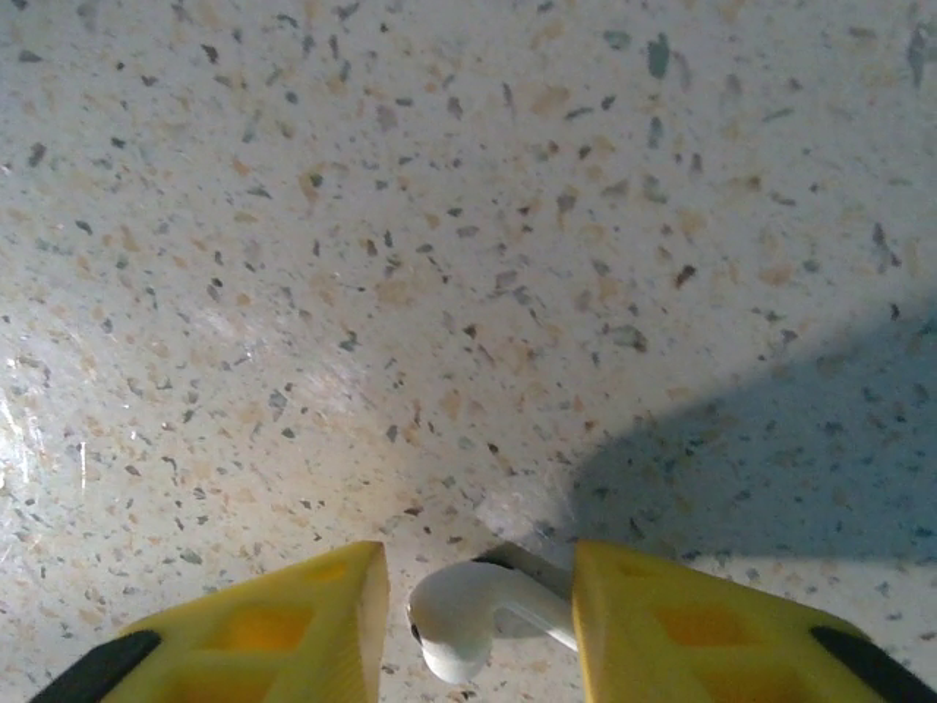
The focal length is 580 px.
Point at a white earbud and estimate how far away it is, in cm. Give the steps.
Location: (454, 604)
Edge pixels: (414, 636), (555, 595)
Apparent size = sqrt((555 - 414)^2 + (636 - 595)^2) = 147 px
Actual size: about 2.6 cm
Depth = focal length * actual size / apparent size = 580 * 2.6 / 147 = 10.3 cm
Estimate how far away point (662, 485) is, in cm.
9.3
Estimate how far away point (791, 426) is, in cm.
8.7
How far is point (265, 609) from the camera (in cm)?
7.1
